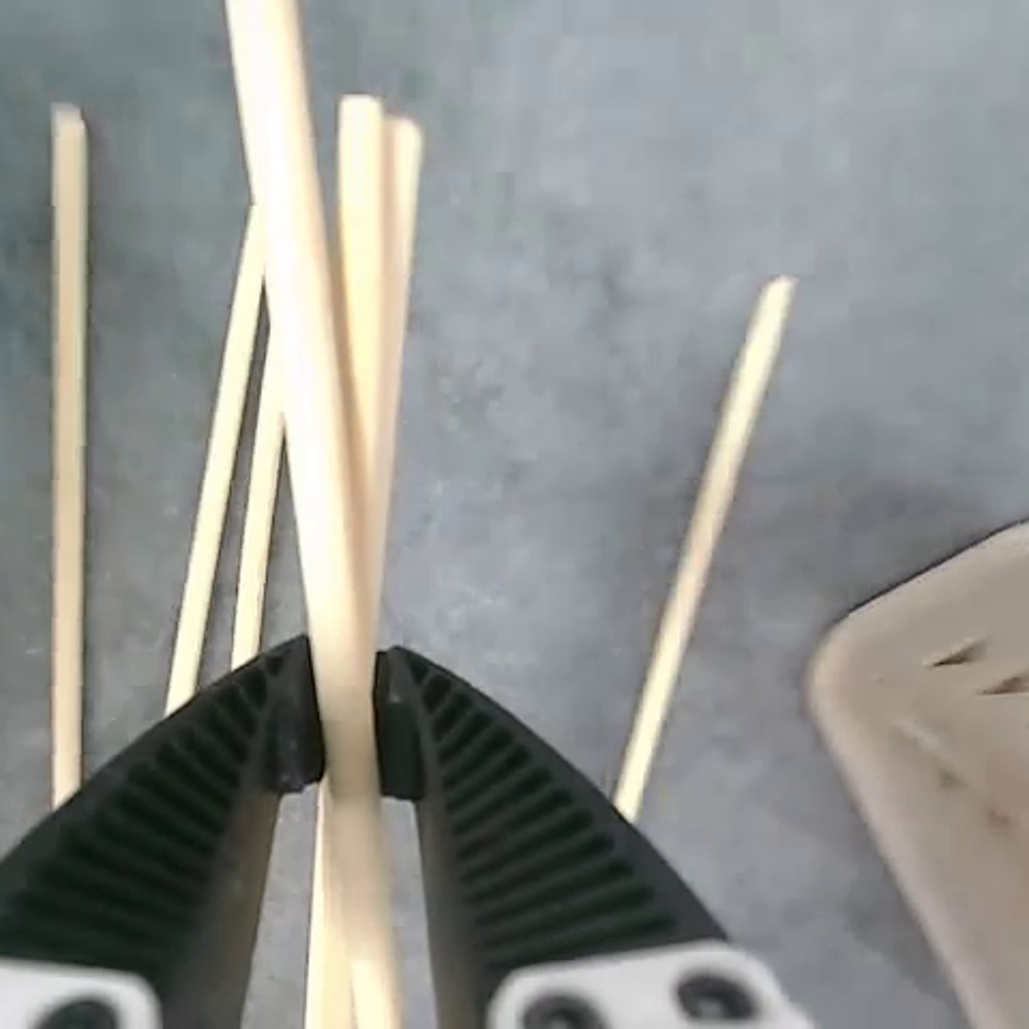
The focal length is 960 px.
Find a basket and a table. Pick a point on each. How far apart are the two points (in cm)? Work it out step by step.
Basket: pixel (982, 710), depth ≈ 17.8 cm
Table: pixel (575, 215), depth ≈ 20.7 cm
Difference across the image ≈ 12.2 cm
Depth difference = 20.7 - 17.8 = 2.9 cm
Straight-line distance = √(difference across the image² + depth difference²) = √(12.2² + 2.9²) = 12.5 cm
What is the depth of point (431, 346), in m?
0.211
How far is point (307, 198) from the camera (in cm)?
11.8
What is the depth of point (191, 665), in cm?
22.1
